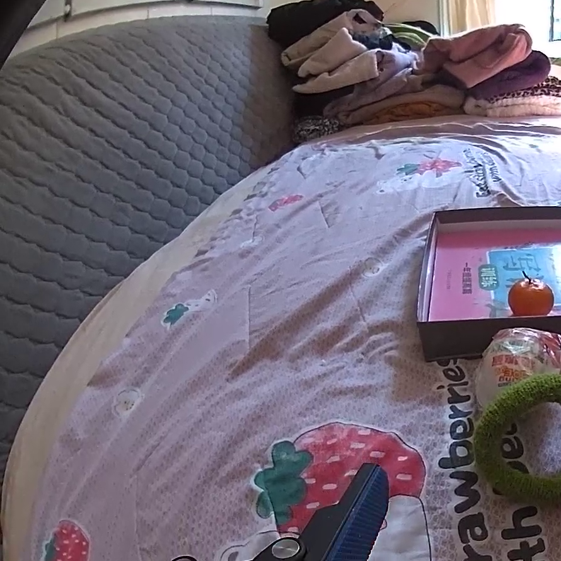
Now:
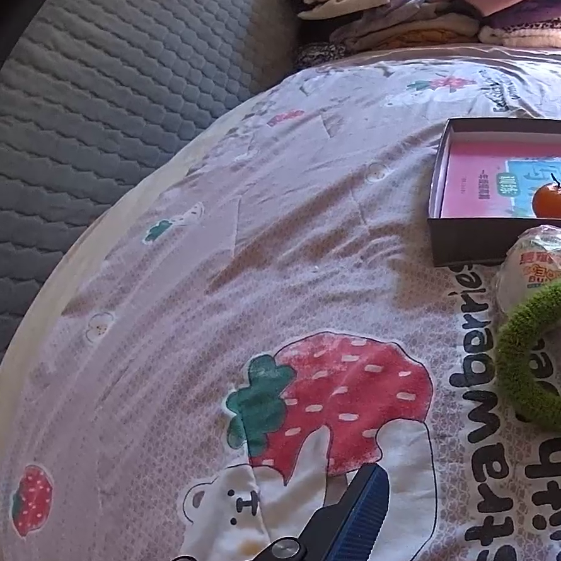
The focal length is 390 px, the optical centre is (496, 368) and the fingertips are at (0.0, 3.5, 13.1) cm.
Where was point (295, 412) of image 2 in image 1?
[314, 489]
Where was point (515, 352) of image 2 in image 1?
[487, 442]
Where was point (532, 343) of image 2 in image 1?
[505, 431]
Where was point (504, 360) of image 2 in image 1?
[479, 449]
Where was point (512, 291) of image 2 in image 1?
[487, 388]
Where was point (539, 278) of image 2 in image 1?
[507, 378]
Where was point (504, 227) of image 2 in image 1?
[482, 327]
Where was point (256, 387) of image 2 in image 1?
[280, 468]
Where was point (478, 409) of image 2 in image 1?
[462, 486]
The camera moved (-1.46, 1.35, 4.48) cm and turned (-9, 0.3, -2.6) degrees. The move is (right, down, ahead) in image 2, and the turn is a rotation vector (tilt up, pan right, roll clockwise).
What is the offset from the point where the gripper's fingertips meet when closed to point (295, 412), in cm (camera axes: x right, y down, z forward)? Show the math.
Match in image 1: (314, 489)
Lens distortion: too large to triangulate
Depth ≈ 17.6 cm
Right of the camera ≈ -10.1 cm
Down from the camera ≈ 2.2 cm
From the fingertips = (right, down, depth) - fingertips = (-10.1, 2.2, 17.6) - (0.0, 3.5, 13.1) = (-10.1, -1.3, 4.5) cm
Is that point where the fingertips would close? no
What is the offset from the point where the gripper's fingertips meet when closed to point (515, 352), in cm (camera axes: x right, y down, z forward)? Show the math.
Match in image 1: (487, 442)
Lens distortion: small
Corrected for the turn = (487, 442) rotated by (9, -0.3, 2.6) degrees = (483, 379)
Shift in x = 483 - 515 = -32 px
Pixels from centre = 483 - 496 = -13 px
Depth = (focal length × move right - pixels from centre × move ahead) / shift = (390 × (-1.46) - (-13) × 4.48) / (-32) = (-569.4 - (-58.24)) / (-32) = -511.16 / (-32) = 16.0 cm
Right of the camera = (x - centre x) × depth / focal length = (515 - 496) × 16.0 / 390 = 0.8 cm
Down from the camera = (y - centre y) × depth / focal length = (352 - 368) × 16.0 / 390 = -0.7 cm
From the fingertips = (right, down, depth) - fingertips = (0.8, -0.7, 16.0) - (0.0, 3.5, 13.1) = (0.8, -4.2, 2.9) cm
Is that point where the fingertips would close? no
